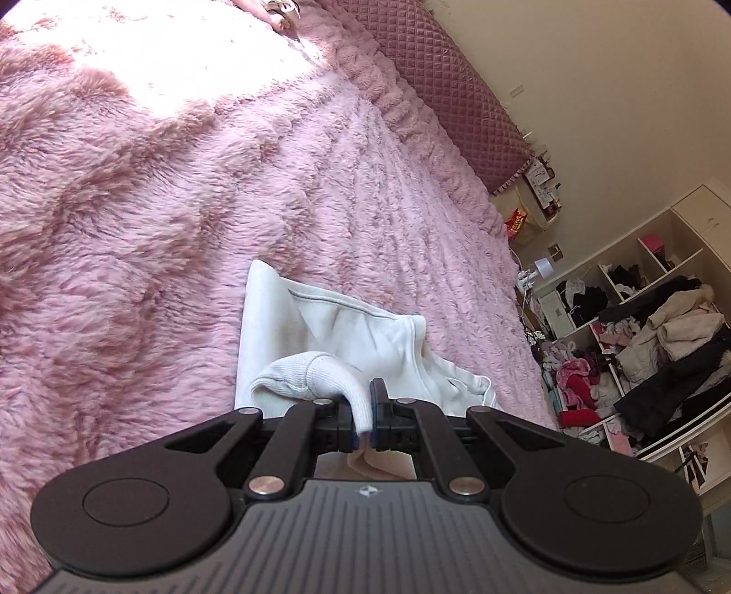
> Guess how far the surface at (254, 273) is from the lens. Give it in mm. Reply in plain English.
Its depth is about 200 mm.
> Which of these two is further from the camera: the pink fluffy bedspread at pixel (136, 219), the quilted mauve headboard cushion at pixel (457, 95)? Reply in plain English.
The quilted mauve headboard cushion is more distant.
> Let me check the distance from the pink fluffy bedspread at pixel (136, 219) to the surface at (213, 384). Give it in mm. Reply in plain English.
They're about 97 mm apart.
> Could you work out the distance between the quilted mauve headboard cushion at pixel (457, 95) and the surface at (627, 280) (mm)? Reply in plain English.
Around 2047 mm, point to point.
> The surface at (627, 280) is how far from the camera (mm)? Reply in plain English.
The depth is 2219 mm.
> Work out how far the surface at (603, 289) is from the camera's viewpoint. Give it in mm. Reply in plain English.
I'd say 2353 mm.
